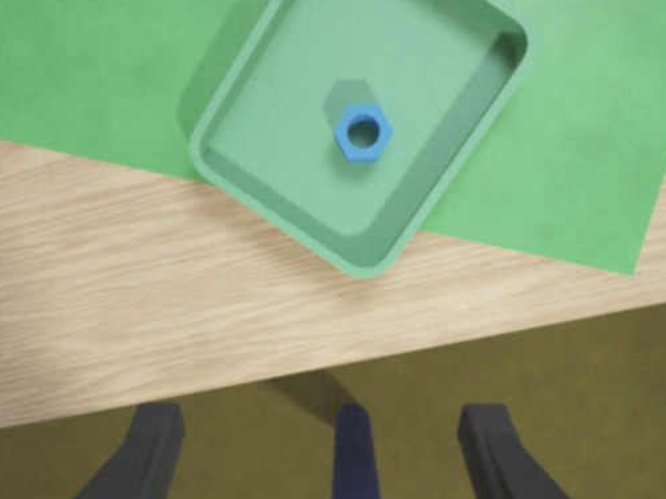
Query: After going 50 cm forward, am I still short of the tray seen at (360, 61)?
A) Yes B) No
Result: B) No
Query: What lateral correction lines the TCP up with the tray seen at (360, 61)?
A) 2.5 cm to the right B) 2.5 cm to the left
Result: A) 2.5 cm to the right
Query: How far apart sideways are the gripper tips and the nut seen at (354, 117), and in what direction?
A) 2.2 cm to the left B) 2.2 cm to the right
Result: B) 2.2 cm to the right
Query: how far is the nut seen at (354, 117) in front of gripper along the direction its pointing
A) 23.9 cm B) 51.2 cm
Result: A) 23.9 cm
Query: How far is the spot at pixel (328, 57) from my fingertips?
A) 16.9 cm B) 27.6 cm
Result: B) 27.6 cm
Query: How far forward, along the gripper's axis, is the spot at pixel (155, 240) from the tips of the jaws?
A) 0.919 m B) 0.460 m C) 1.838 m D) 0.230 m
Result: D) 0.230 m
